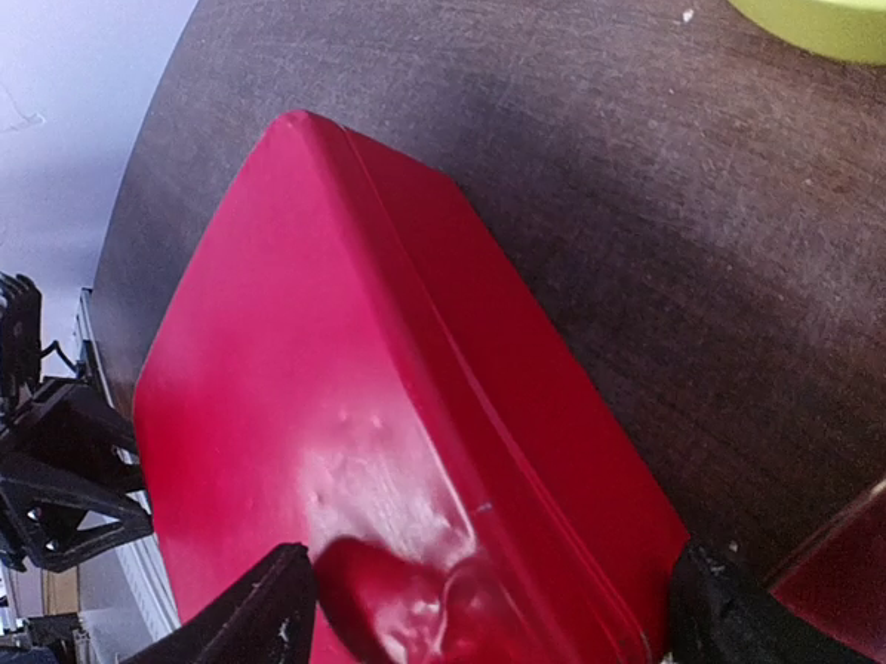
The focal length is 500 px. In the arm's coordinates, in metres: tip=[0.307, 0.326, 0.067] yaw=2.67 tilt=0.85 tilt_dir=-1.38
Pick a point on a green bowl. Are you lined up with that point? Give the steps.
Green bowl: pixel (867, 8)
Where the gripper would land, going straight down: (489, 574)
Offset right in the picture ~ 0.090 m
Offset up in the picture ~ 0.100 m
Picture right, in the arm's axes = (cos(yaw), sin(yaw)) = (cos(2.67), sin(2.67)) = (-0.891, 0.454)
Picture up, in the arm's axes = (-sin(yaw), cos(yaw)) = (-0.454, -0.891)
Move = offset right * picture right + offset up * picture up = 0.090 * (-0.891, 0.454) + 0.100 * (-0.454, -0.891) = (-0.126, -0.048) m
New position = tip + move = (0.307, 0.326) + (-0.126, -0.048) = (0.181, 0.278) m
Distance to move = sqrt((-0.126)**2 + (-0.048)**2) = 0.135 m
Lined up (within 0.02 m)? 0.135 >= 0.02, so no
